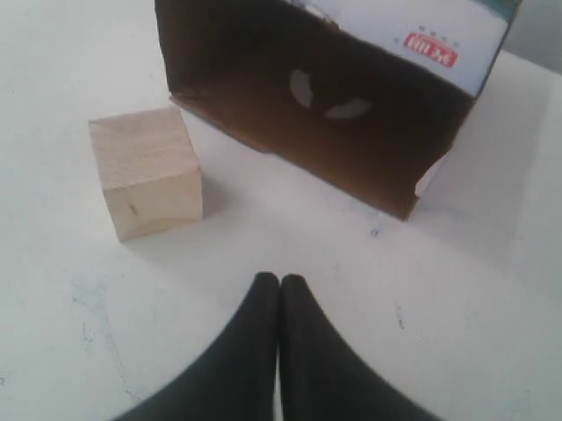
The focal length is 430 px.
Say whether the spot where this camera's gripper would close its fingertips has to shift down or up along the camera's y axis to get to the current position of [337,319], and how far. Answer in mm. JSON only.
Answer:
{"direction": "down", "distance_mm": 55}

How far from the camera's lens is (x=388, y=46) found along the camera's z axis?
0.840ft

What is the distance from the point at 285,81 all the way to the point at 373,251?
0.621ft

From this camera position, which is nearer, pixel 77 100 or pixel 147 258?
pixel 147 258

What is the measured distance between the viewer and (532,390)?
28.5 centimetres

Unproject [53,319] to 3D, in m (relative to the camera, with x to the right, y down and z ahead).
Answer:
(-0.142, 0.080, 0.273)

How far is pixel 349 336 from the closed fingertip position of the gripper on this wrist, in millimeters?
188

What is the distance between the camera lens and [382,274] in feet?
1.049

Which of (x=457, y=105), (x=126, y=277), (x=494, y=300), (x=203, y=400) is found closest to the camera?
(x=203, y=400)

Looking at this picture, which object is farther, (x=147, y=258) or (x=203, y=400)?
(x=147, y=258)

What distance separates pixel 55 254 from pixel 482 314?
0.988 ft

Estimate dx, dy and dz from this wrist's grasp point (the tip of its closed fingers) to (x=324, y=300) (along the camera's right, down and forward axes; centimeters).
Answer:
(3.2, 4.4, 18.3)

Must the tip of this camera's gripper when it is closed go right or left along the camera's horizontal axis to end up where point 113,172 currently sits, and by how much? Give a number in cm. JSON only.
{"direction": "left", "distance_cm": 10.1}

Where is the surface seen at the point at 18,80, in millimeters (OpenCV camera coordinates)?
(-227, -98, 380)

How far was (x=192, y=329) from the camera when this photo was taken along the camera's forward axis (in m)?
0.280

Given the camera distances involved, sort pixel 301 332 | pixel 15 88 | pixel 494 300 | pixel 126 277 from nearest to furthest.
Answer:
pixel 301 332, pixel 126 277, pixel 494 300, pixel 15 88

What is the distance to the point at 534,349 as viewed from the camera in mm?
302

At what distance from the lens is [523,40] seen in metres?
0.557

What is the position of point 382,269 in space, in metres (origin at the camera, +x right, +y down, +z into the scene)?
(0.076, 0.058, 0.322)

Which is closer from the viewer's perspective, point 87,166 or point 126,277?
point 126,277

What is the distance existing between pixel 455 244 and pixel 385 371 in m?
0.120

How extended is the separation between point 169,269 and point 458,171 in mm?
261

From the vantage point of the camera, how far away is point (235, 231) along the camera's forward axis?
324mm

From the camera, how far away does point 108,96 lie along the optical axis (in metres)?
0.383

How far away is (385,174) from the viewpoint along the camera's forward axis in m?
0.368

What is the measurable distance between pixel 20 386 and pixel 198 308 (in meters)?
0.108

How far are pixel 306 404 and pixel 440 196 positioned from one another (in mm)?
334
